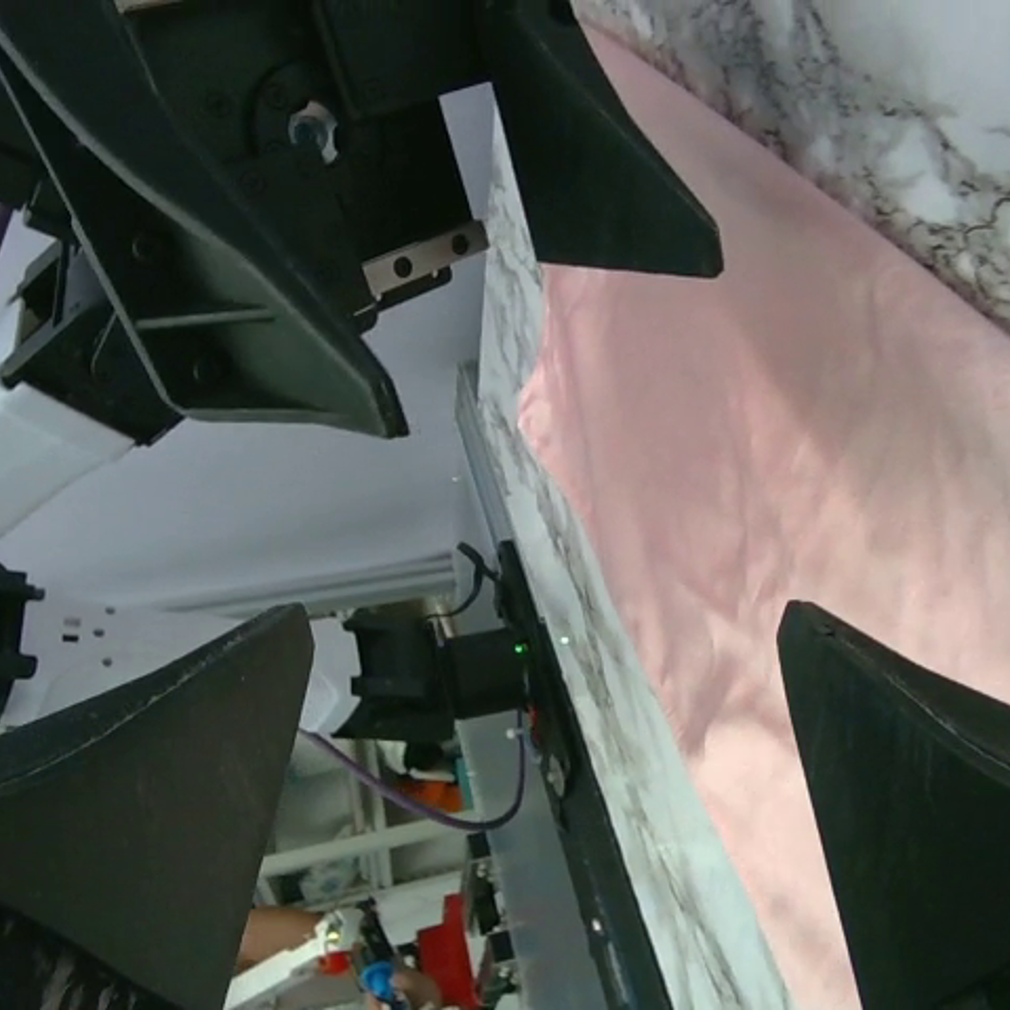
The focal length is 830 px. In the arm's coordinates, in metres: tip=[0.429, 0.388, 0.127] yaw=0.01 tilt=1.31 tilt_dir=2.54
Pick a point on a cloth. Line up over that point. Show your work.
Cloth: pixel (802, 426)
Spot straight below the gripper: (1003, 553)
Error right in the image ≈ -0.079 m
Error up in the image ≈ 0.015 m
Image right, in the arm's axes = (cos(yaw), sin(yaw)) = (cos(0.01), sin(0.01)) = (1.000, 0.010)
Image up, in the arm's axes = (-sin(yaw), cos(yaw)) = (-0.010, 1.000)
Move = error right * image right + error up * image up = -0.079 * (1.000, 0.010) + 0.015 * (-0.010, 1.000) = (-0.079, 0.014) m
New position = tip + move = (0.429, 0.388) + (-0.079, 0.014) = (0.350, 0.402) m
Distance to move = sqrt((-0.079)^2 + 0.014^2) = 0.080 m
Lined up already (within 0.02 m)? 0.080 >= 0.02, so no
